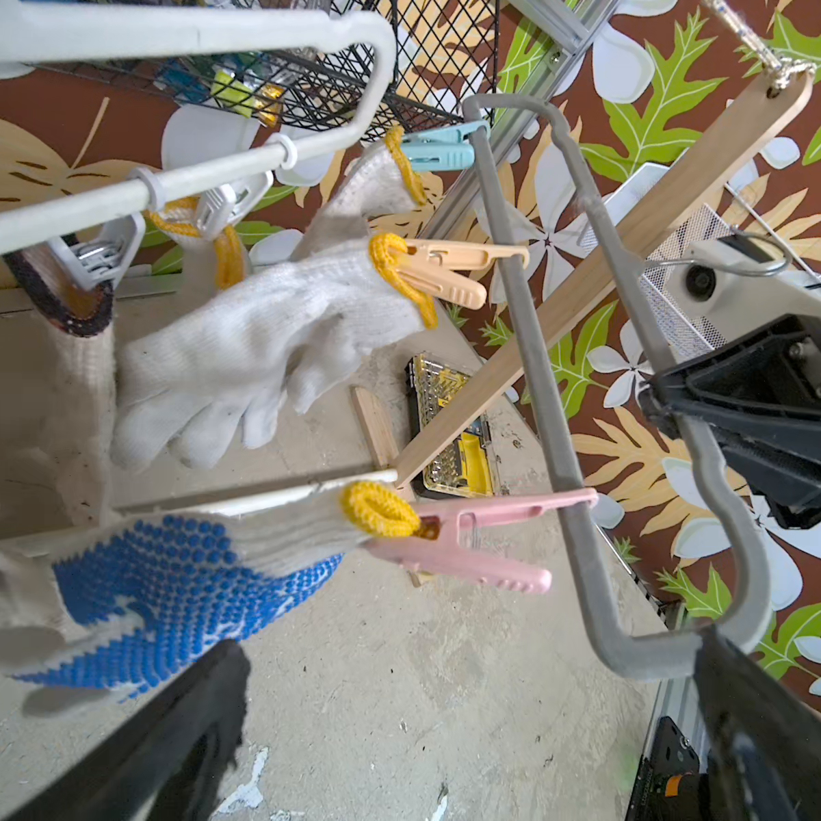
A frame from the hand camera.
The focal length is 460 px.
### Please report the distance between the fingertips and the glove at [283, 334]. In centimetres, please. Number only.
19.1

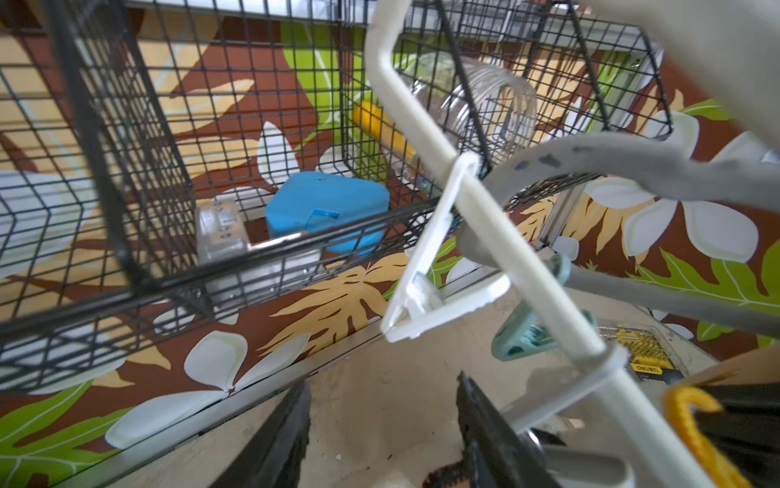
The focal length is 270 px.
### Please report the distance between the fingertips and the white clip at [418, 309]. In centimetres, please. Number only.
3.1

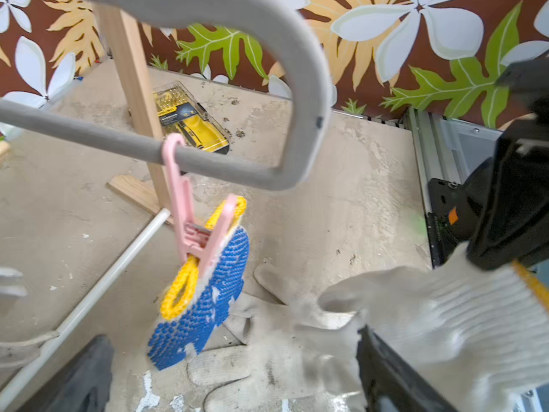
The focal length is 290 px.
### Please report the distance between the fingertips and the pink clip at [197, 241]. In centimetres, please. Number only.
5.8

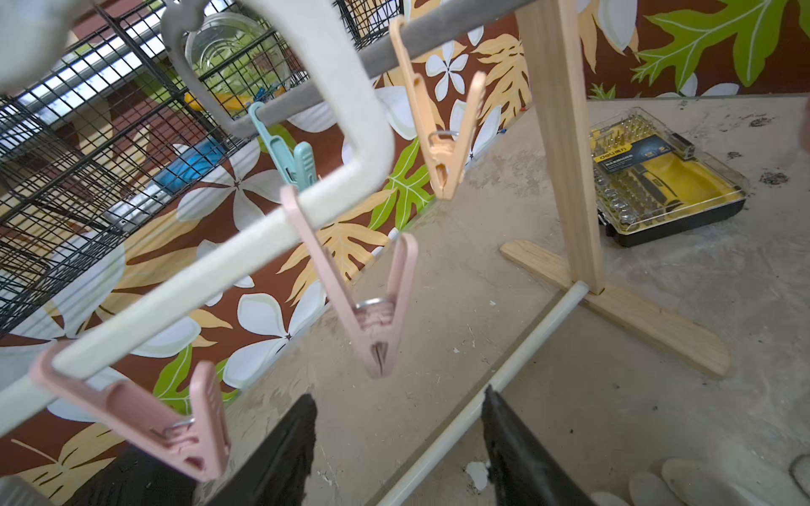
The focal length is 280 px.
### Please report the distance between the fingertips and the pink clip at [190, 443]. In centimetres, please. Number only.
7.7

